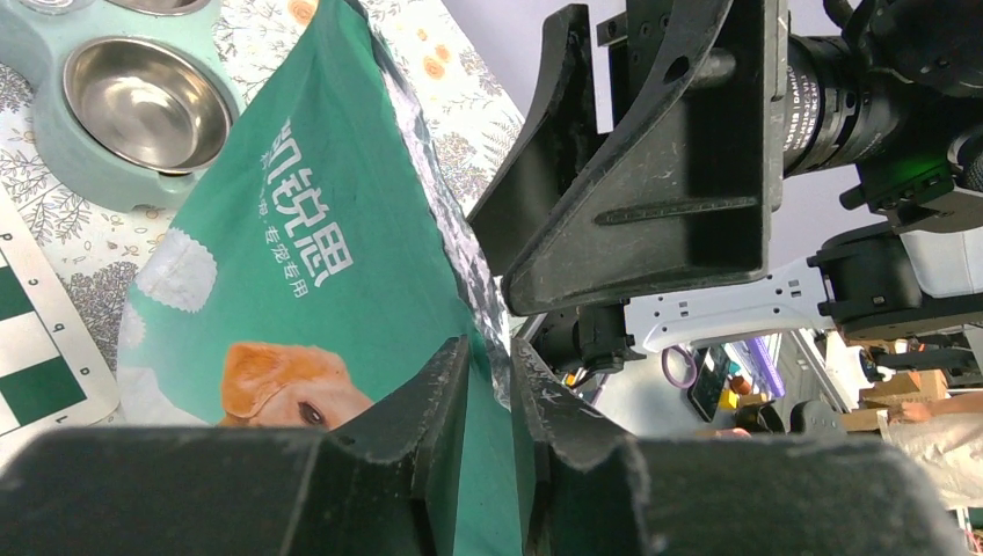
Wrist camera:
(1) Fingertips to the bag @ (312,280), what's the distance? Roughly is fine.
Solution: 8 cm
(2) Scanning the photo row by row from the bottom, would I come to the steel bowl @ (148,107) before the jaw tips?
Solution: no
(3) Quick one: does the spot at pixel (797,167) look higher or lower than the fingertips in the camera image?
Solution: higher
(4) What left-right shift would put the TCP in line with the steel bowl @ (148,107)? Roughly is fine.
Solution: left: 30 cm
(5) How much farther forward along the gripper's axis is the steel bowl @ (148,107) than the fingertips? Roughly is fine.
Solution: 31 cm
